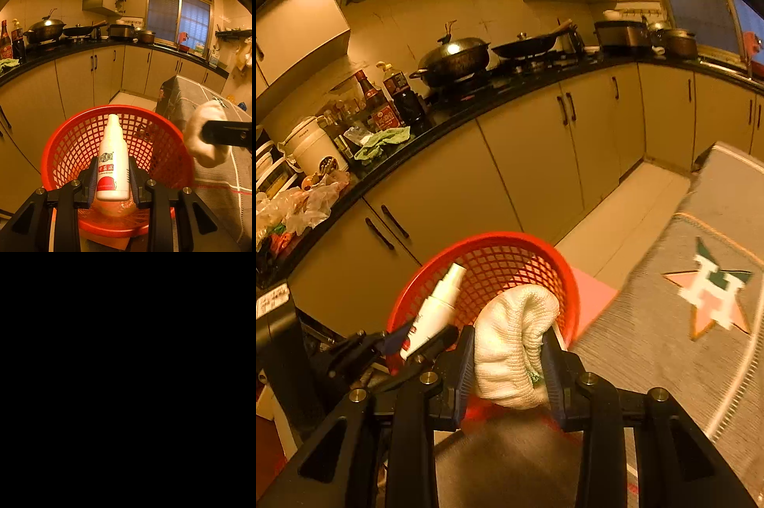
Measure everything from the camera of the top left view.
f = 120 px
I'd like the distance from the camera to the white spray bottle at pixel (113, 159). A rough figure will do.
about 10 centimeters
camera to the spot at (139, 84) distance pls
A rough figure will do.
about 159 centimeters
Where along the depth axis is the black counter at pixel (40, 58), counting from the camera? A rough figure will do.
about 37 centimeters
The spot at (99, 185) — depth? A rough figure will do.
about 9 centimeters
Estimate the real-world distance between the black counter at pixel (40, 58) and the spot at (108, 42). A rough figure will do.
about 76 centimeters
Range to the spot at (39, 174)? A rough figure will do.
about 58 centimeters
